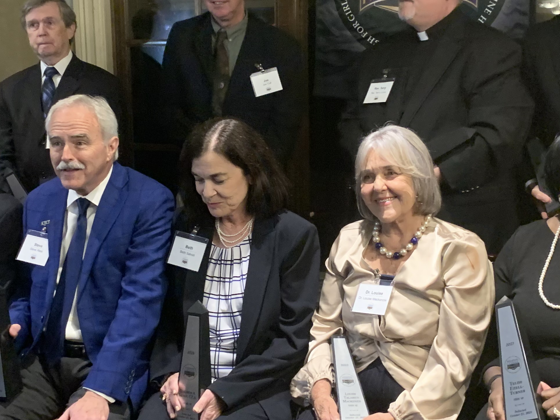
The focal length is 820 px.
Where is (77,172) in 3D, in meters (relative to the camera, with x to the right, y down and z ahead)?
(-0.56, -0.10, 2.26)

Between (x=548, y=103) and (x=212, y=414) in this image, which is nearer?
(x=212, y=414)

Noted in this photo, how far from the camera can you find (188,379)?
83.3 inches

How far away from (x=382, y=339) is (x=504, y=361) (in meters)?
0.32

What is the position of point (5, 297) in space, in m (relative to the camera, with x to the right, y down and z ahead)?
(-0.73, 0.23, 2.17)

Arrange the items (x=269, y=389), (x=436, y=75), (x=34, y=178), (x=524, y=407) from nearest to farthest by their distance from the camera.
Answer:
1. (x=524, y=407)
2. (x=269, y=389)
3. (x=436, y=75)
4. (x=34, y=178)

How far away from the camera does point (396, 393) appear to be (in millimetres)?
2055

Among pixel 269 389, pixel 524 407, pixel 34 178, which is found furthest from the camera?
pixel 34 178

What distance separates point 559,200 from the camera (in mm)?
2145

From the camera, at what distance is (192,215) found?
229 centimetres

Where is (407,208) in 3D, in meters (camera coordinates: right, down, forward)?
(0.32, 0.00, 2.10)

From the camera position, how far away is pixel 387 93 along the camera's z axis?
2.76 m

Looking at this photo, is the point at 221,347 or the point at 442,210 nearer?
the point at 221,347

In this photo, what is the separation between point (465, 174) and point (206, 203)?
0.86 m

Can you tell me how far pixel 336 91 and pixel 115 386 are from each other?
5.85ft

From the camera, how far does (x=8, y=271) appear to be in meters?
2.36

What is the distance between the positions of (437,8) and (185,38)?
104 cm

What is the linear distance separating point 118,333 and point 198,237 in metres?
0.33

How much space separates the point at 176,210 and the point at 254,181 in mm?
293

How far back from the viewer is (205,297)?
2227 mm

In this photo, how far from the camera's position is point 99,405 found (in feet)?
6.94

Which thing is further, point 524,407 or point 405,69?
point 405,69

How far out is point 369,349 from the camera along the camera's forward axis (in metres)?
2.11
